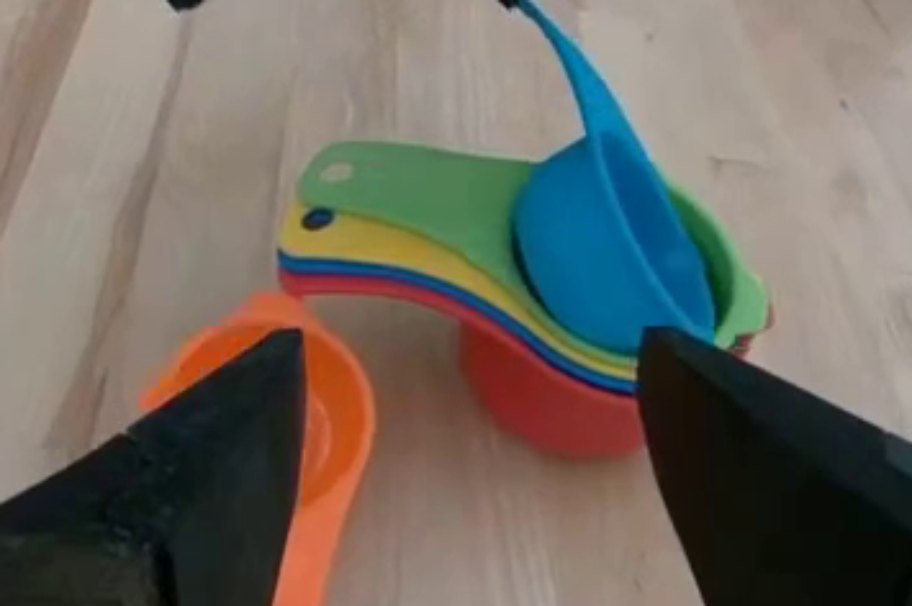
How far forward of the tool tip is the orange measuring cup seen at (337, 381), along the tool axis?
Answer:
about 11.5 centimeters
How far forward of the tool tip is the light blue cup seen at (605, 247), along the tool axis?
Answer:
about 10.8 centimeters
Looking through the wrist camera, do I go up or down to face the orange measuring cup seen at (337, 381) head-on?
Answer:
down
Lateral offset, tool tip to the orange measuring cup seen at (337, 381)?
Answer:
left 2.6 centimeters
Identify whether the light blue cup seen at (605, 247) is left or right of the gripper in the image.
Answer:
right
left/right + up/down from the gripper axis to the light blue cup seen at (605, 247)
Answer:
right 4.6 centimeters and down 2.9 centimeters
